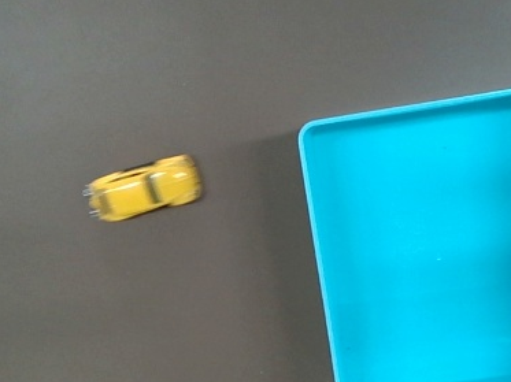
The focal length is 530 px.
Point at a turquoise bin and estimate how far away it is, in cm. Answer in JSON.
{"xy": [460, 208], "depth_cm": 53.2}
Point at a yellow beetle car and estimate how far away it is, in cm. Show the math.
Position in the image: (122, 195)
Opposite edges: (89, 203), (199, 175)
Size in the image = √((199 - 89)² + (203 - 175)²) = 114 px
True size ≈ 12.0 cm
Distance = focal length × true size / size in the image = 530 × 12.0 / 114 = 55.8 cm
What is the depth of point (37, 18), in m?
0.500
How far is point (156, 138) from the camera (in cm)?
52.6
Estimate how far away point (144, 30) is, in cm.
50.0
